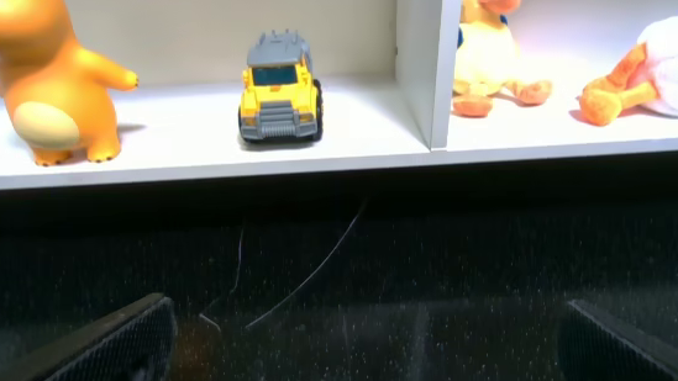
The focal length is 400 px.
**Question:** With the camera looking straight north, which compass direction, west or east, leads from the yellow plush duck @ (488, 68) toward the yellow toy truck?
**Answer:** west

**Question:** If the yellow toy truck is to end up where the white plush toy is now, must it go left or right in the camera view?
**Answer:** right

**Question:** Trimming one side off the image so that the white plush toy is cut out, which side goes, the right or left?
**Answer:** right

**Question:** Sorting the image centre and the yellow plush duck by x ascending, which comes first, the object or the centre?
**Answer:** the centre

